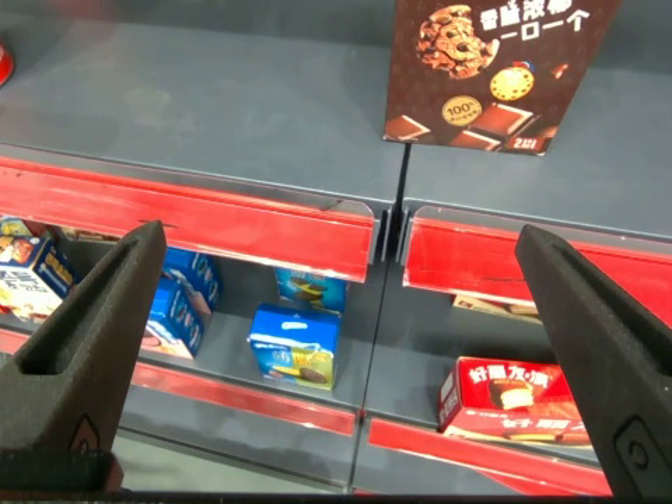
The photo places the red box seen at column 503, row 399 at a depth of 497 millimeters.
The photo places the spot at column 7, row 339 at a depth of 672 millimeters.
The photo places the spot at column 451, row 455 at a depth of 595 millimeters.
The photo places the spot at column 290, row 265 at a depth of 271 millimeters.
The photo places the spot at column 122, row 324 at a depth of 93 millimeters.
